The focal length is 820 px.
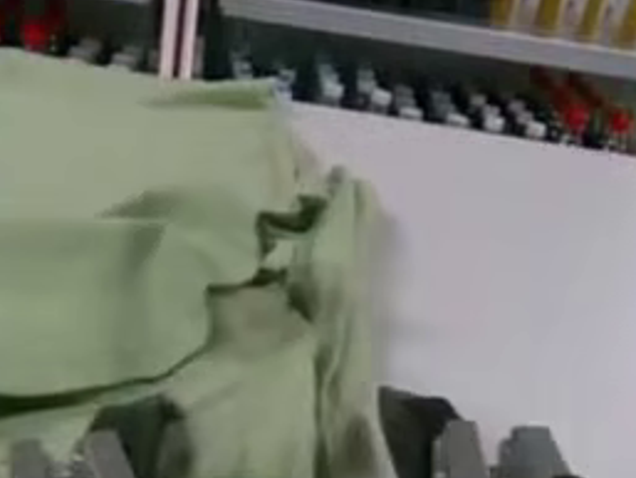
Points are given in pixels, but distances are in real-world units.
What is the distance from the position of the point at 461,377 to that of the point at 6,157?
0.232m

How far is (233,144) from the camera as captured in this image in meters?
0.428

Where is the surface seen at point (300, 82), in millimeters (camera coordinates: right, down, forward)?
(-31, -269, 1450)

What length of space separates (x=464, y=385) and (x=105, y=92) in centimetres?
29.6

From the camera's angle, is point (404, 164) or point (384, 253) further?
point (404, 164)

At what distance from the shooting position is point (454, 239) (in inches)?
14.69

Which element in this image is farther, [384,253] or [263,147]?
[263,147]

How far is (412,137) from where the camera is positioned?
0.497 m

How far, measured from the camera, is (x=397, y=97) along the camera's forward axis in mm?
1424

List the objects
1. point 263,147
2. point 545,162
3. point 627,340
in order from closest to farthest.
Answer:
point 627,340
point 263,147
point 545,162

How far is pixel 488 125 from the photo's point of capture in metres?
1.388

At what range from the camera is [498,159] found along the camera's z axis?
1.592ft

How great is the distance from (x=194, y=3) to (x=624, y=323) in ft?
3.176

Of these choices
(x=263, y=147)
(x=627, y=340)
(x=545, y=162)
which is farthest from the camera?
(x=545, y=162)

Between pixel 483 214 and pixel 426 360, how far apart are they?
144mm

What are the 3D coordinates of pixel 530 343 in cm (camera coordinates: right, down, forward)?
(7.8, 3.8, 30.0)

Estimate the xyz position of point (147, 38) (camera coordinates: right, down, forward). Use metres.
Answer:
(-0.308, -0.358, 1.493)

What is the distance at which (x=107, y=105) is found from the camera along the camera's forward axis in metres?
0.454

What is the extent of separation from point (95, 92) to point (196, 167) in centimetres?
10.7

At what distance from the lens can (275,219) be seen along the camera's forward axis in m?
0.348

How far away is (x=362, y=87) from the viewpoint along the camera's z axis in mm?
1385

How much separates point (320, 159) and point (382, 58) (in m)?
1.157

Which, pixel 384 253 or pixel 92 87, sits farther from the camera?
pixel 92 87
